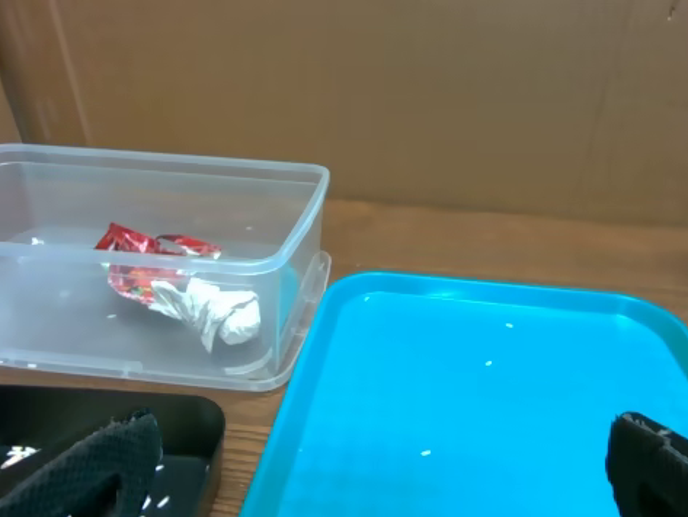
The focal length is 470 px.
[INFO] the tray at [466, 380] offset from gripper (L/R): Right: 5.9 centimeters
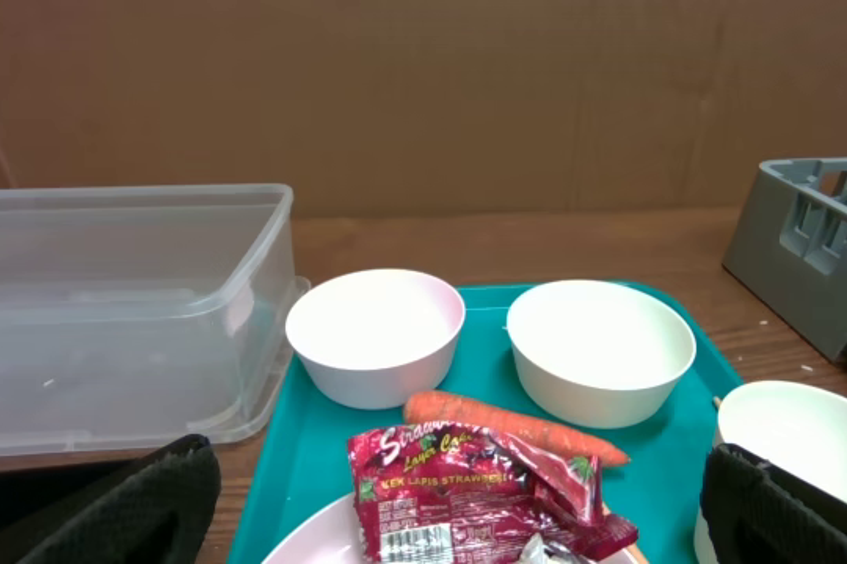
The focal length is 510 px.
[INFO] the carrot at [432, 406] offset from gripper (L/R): Left: 1.7 centimeters
